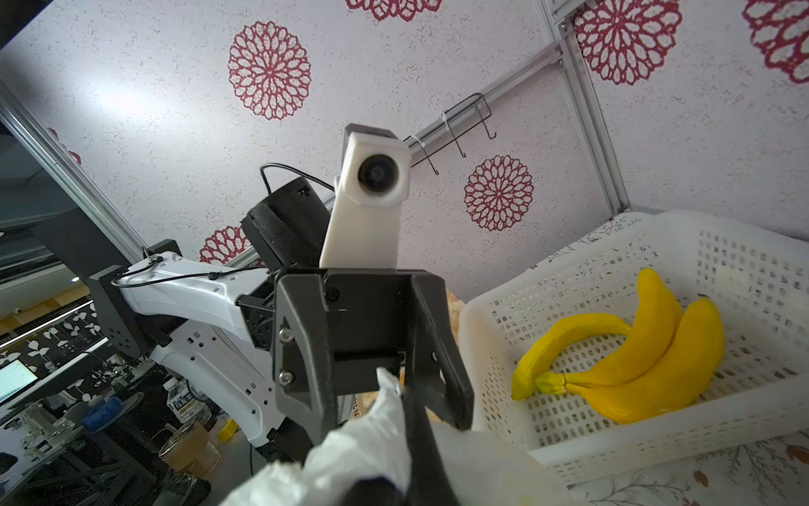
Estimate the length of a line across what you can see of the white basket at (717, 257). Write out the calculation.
Actual size: about 26.8 cm
Opposite edges: (616, 233), (669, 460)
Size in the image = sqrt((669 - 616)^2 + (460 - 233)^2) = 233 px
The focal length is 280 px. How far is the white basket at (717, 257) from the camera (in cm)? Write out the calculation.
Distance from the camera = focal length * actual size / size in the image = 280 * 26.8 / 233 = 32.2 cm
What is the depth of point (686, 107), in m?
0.454
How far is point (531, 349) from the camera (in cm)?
42.1
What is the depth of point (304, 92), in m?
0.603
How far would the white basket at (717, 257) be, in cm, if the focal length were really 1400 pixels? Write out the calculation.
Distance from the camera = focal length * actual size / size in the image = 1400 * 26.8 / 233 = 161.0 cm
